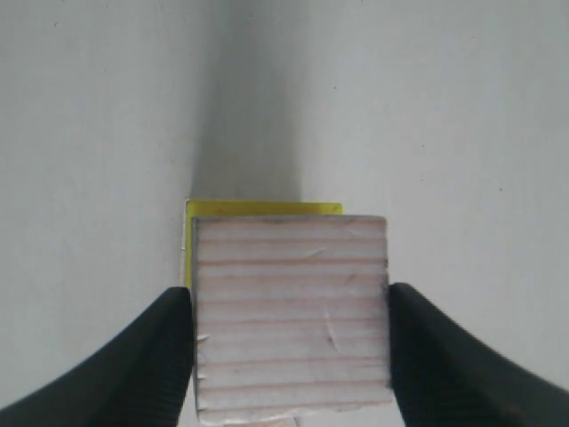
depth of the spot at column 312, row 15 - 334 mm
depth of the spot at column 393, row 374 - 110 mm
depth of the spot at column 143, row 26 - 308 mm
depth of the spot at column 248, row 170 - 308 mm
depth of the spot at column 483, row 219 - 337 mm
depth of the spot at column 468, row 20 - 359 mm
